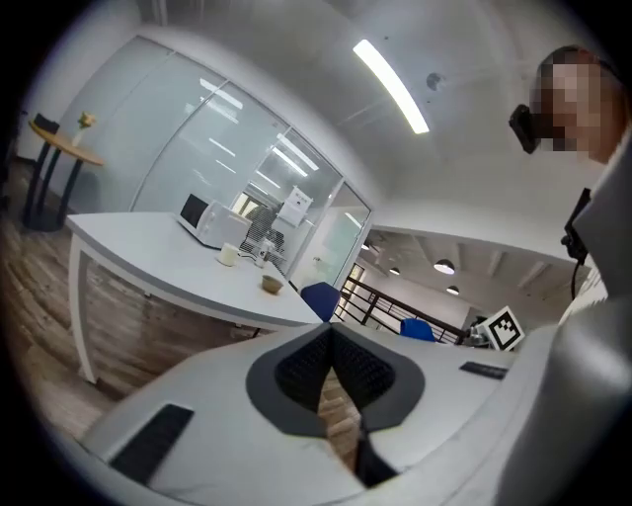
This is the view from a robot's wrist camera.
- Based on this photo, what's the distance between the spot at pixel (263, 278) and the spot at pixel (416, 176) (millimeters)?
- 3366 millimeters
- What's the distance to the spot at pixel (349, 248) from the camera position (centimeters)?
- 276.8 centimeters
